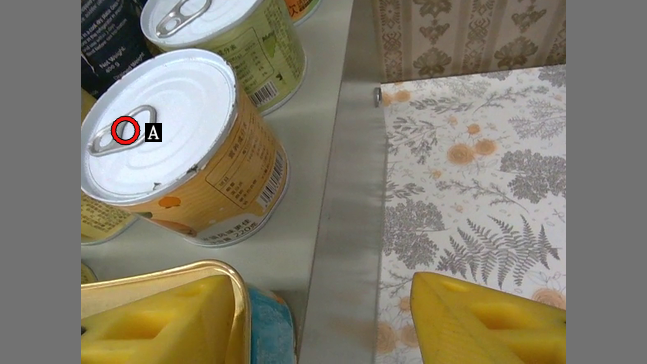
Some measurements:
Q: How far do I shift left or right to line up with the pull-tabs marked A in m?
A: 0.081 m left
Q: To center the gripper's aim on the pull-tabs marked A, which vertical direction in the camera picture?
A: Up
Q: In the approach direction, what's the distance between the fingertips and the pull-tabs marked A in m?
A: Roughly 0.058 m
